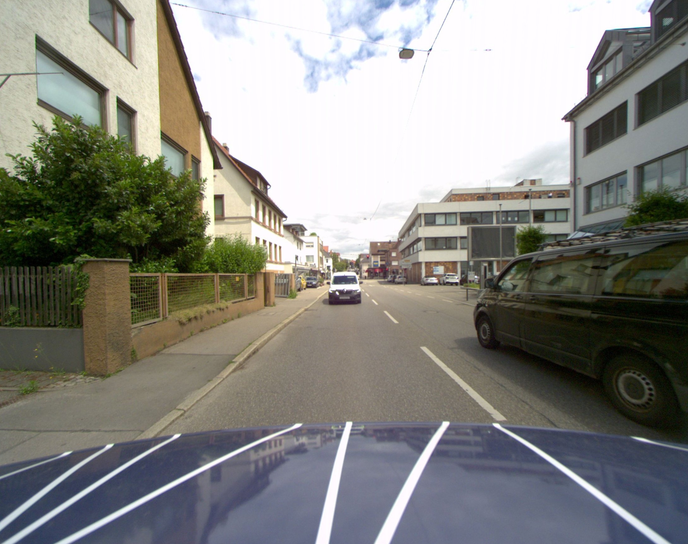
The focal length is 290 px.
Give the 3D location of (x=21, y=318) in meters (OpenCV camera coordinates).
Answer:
(-5.54, 0.80, 5.04)

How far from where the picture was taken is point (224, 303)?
29.1 feet

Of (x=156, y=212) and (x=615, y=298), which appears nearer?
(x=615, y=298)

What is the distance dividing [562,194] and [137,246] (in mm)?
54650

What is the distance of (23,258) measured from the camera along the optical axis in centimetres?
482

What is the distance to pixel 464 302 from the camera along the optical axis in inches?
636

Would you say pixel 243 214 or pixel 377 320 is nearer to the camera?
pixel 377 320

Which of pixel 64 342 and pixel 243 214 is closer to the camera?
pixel 64 342

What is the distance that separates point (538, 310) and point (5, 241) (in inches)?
330

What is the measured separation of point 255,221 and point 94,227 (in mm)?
16450

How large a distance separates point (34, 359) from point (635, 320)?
295 inches

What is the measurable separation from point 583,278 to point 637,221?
7.55m

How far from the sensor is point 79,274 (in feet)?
17.0

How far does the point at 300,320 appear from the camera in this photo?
36.5ft

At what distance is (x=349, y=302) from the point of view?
15024 millimetres

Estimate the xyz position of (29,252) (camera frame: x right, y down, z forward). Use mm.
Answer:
(-5068, -307, 4742)

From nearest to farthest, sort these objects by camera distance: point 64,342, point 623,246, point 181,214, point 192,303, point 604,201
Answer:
1. point 623,246
2. point 64,342
3. point 181,214
4. point 192,303
5. point 604,201

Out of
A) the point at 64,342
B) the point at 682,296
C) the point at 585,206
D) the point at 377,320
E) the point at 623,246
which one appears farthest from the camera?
the point at 585,206

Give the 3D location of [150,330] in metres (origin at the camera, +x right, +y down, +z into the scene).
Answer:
(-3.65, 1.10, 5.46)

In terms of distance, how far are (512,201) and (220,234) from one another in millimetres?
39917

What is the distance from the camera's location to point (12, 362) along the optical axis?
4.35 meters

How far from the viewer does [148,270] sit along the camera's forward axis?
657 centimetres

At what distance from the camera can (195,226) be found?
7.93 metres
